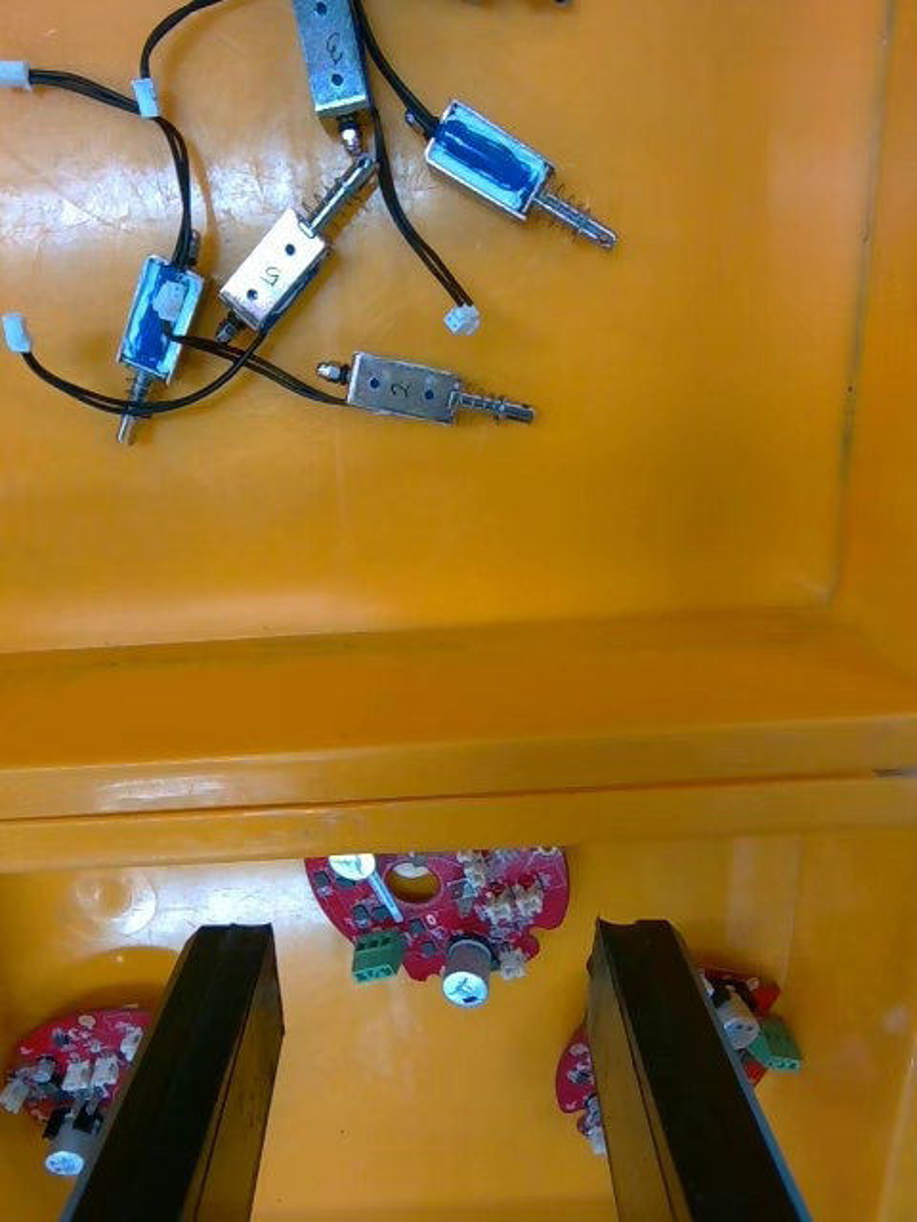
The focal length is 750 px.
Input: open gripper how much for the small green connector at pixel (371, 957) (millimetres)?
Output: It measures about 17 mm.
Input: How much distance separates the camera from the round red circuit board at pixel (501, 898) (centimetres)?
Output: Around 25.3 cm.
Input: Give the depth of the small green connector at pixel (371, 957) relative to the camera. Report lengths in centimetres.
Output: The small green connector at pixel (371, 957) sits about 26.2 cm away.
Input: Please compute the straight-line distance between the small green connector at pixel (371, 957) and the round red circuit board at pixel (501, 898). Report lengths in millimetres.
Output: About 52 mm.
